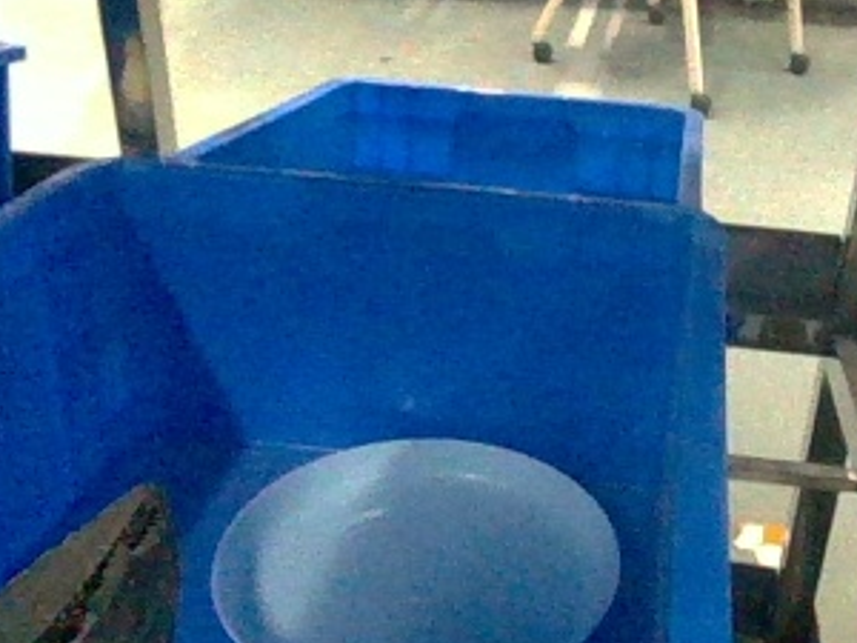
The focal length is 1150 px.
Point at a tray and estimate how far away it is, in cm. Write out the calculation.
Pixel: (418, 572)
Opposite edges: (209, 580), (618, 580)
Size in pixels = 618 − 209 = 409 px
Actual size ≈ 18.4 cm
Distance = focal length × actual size / size in pixels = 1150 × 18.4 / 409 = 51.7 cm
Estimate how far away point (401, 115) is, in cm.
103.8
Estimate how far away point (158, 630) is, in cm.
9.5
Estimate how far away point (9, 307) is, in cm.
51.0
